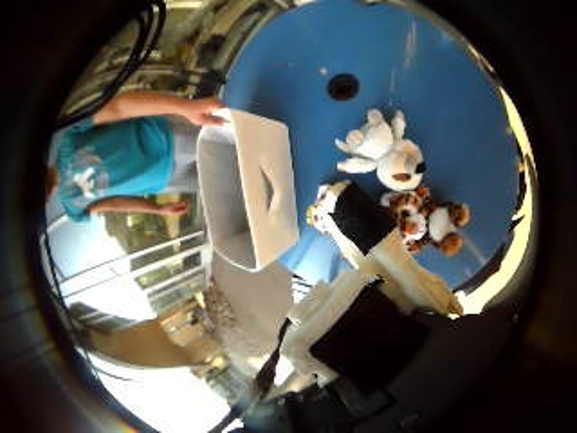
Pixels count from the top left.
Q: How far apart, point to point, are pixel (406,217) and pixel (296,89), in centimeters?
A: Around 38.0 centimeters.
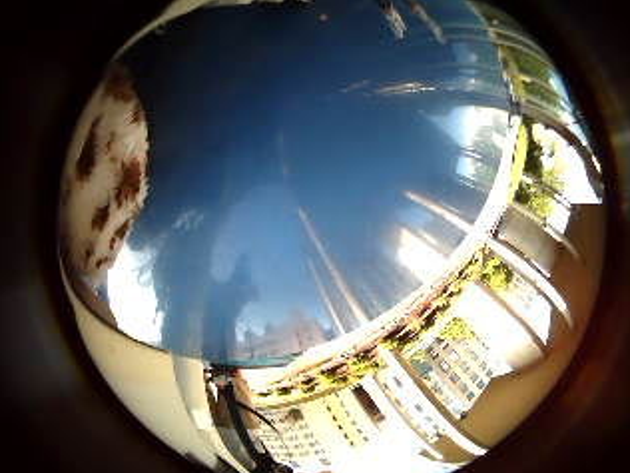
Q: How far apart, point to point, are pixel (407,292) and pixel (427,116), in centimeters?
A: Around 8.9 centimeters.
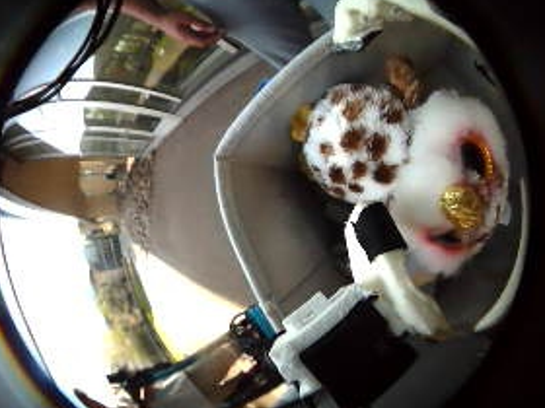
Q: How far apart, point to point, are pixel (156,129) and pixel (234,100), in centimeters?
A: Around 194.7 centimeters.
